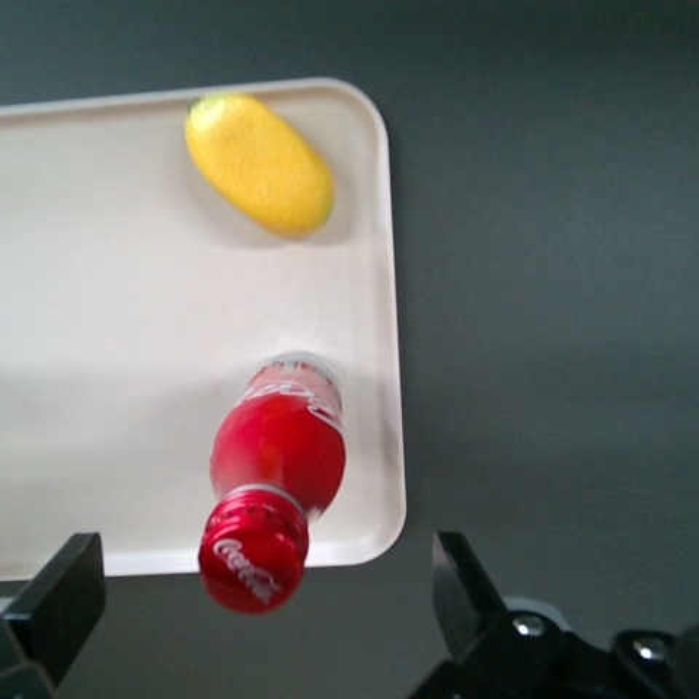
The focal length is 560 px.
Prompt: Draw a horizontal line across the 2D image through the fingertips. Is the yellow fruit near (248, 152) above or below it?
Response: Above.

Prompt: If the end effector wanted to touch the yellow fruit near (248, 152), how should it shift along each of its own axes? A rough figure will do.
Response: 1 in left, 5 in up, 5 in forward.

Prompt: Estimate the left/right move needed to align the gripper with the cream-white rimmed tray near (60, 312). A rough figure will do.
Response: 5 in left.

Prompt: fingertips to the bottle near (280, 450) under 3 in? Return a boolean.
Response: True

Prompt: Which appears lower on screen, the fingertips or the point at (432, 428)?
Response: The fingertips.

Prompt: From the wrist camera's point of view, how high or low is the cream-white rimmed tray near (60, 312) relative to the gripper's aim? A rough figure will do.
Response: 2 in up.

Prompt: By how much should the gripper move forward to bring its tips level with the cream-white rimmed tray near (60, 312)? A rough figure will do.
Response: Approx. 7 in.

